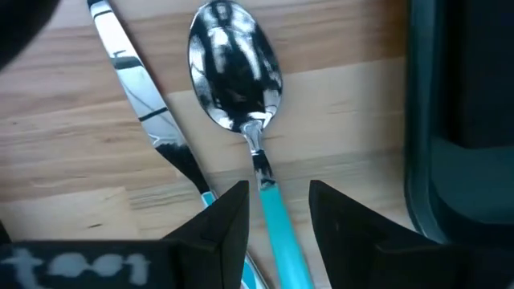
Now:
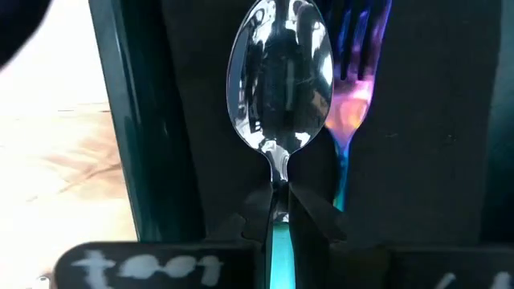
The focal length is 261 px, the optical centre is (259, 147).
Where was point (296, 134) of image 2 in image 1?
moved
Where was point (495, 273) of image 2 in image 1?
on the gripper
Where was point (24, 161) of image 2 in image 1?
out of view
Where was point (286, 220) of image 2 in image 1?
on the gripper
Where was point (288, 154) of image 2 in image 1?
moved
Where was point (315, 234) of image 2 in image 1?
on the gripper
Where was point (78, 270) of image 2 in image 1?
on the gripper
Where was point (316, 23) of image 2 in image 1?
out of view
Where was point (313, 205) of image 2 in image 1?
on the gripper
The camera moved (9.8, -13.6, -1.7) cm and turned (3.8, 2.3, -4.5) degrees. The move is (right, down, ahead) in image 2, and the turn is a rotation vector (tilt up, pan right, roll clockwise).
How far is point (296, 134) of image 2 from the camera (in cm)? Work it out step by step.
In image 1: it moved, so can't triangulate
Depth ≈ 10.0 cm
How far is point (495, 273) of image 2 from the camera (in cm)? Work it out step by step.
In image 1: it moves with the camera, so can't triangulate
Depth ≈ 3.7 cm
